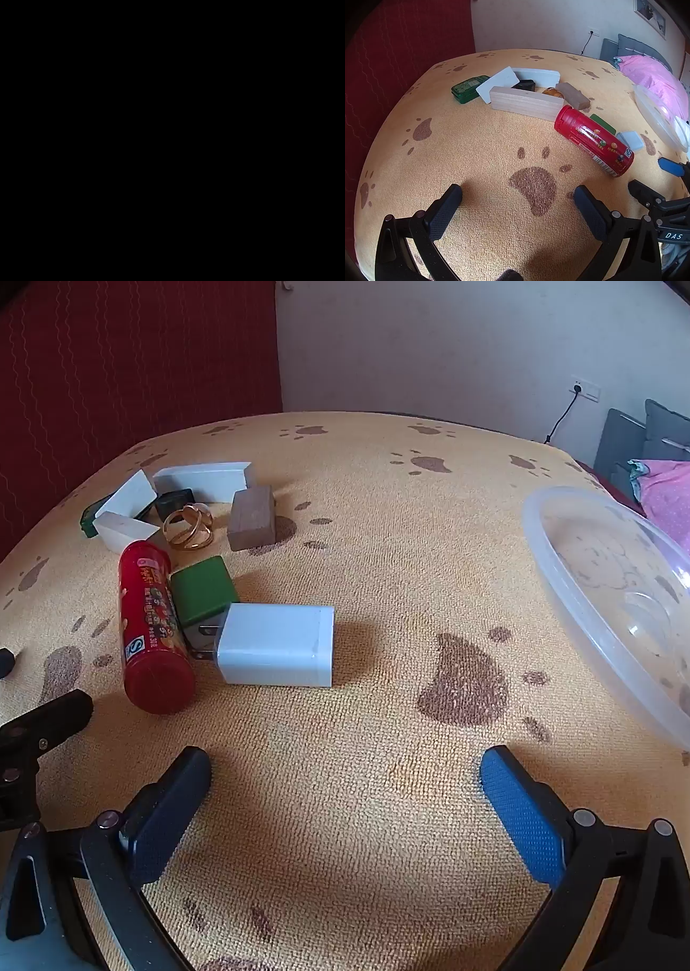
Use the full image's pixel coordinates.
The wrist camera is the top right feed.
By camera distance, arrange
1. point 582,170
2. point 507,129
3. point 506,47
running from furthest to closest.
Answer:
point 506,47
point 507,129
point 582,170

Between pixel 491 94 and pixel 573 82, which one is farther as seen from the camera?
pixel 573 82

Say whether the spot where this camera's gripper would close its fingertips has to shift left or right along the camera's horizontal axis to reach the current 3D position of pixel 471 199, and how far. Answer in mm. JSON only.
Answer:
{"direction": "left", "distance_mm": 40}

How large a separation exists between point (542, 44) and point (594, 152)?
5.150ft

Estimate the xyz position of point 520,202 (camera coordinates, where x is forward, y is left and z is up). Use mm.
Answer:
(104, -3, -46)

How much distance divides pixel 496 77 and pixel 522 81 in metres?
0.04

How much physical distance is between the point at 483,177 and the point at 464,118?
0.294 feet

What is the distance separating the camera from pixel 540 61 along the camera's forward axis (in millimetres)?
298

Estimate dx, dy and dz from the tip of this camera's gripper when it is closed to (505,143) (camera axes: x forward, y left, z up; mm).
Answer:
(9, 13, 38)

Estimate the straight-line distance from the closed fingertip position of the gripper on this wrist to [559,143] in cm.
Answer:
6.0

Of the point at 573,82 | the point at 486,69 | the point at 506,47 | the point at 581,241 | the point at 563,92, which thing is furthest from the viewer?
the point at 506,47

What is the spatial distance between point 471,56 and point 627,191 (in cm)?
52.4

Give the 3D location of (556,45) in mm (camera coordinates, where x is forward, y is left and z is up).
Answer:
(1151, -444, 1163)

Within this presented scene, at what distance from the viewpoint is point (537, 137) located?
145 millimetres

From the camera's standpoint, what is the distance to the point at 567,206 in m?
0.10

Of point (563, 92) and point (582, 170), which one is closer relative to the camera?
point (582, 170)

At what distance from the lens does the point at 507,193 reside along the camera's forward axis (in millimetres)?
109

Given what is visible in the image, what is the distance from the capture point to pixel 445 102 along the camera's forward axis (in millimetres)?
190

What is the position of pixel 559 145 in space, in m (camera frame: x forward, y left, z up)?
(0.139, -0.046, 0.001)

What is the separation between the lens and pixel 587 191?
9.0 cm

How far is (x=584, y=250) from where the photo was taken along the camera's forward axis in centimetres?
7.5

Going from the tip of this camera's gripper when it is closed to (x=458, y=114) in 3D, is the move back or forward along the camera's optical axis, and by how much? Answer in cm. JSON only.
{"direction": "forward", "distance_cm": 3.9}

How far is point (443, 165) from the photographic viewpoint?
4.83 inches

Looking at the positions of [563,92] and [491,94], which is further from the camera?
[563,92]

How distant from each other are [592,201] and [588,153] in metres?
0.06

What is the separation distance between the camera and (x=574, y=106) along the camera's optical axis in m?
0.18

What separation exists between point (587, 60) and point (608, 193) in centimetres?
48.7
